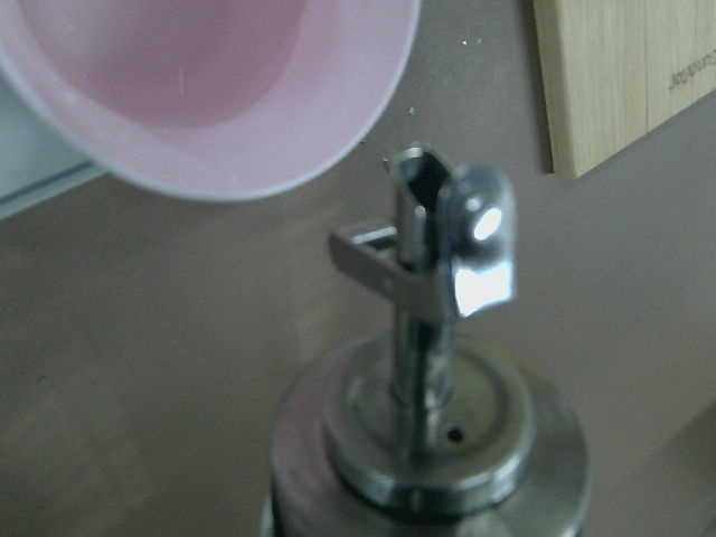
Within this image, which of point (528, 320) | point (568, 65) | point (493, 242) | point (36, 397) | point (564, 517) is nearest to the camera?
point (493, 242)

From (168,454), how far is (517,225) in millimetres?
236

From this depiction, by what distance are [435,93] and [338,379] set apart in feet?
0.554

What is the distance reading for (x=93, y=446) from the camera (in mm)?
237

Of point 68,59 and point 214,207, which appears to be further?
point 214,207

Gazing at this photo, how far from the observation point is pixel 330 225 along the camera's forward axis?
25.6 cm

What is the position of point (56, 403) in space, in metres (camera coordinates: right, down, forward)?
(-0.130, 0.059, 0.221)

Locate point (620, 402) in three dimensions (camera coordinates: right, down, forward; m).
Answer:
(0.241, 0.125, 0.477)

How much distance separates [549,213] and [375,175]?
13.7 cm

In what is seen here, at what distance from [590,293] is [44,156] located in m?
0.358

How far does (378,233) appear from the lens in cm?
13.2

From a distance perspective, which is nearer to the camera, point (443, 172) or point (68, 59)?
point (443, 172)

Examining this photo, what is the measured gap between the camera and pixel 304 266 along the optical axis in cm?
25.7

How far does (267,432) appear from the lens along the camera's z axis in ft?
0.934

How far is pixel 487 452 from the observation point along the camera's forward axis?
0.408 ft

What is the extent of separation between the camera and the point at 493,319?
1.126 ft

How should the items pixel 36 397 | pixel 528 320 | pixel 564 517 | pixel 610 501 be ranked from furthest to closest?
pixel 610 501 > pixel 528 320 > pixel 36 397 > pixel 564 517

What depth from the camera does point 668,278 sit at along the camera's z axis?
1.428ft

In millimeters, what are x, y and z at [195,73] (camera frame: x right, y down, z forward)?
(-47, -56, 149)

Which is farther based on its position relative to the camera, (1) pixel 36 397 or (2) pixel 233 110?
(1) pixel 36 397

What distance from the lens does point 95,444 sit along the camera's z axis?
0.237 m

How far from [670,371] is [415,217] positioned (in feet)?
1.673

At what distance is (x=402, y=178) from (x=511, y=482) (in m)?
0.078
